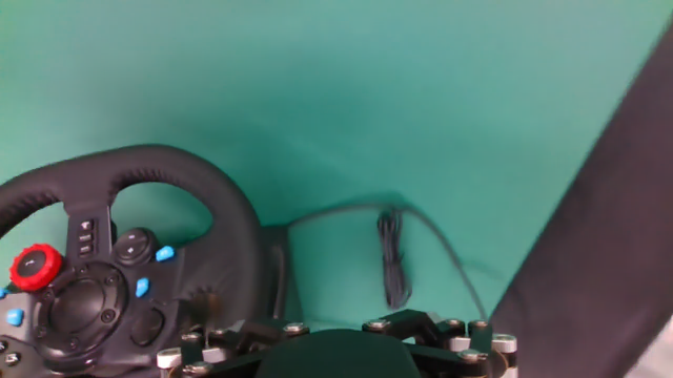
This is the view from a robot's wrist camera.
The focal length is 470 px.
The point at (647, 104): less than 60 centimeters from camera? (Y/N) Y
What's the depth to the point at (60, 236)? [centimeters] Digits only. 50.3
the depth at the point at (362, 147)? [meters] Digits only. 0.470
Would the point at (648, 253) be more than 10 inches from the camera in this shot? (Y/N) Y
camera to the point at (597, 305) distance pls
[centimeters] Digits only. 49.8
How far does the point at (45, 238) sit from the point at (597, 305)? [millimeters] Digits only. 584
